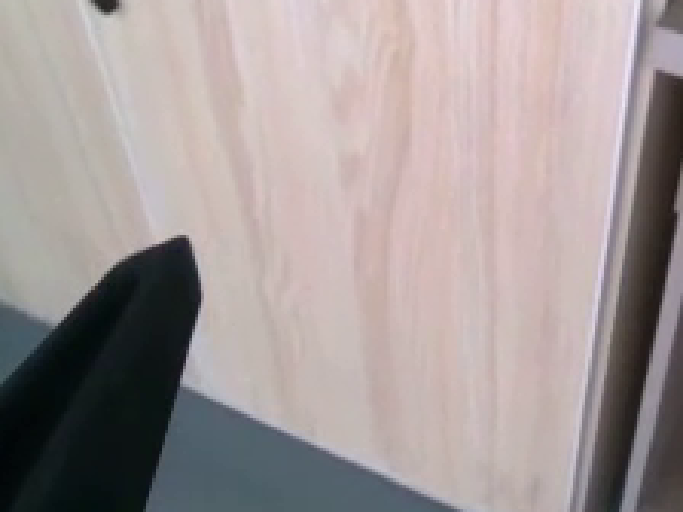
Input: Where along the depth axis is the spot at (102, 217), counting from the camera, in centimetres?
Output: 96.0 centimetres
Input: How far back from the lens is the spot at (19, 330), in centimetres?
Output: 127.2 centimetres
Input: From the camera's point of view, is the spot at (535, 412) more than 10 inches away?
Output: yes
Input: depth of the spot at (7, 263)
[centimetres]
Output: 113.0 centimetres
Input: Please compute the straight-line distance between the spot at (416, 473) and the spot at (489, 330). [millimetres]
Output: 261 millimetres
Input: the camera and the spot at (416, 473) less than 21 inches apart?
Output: no
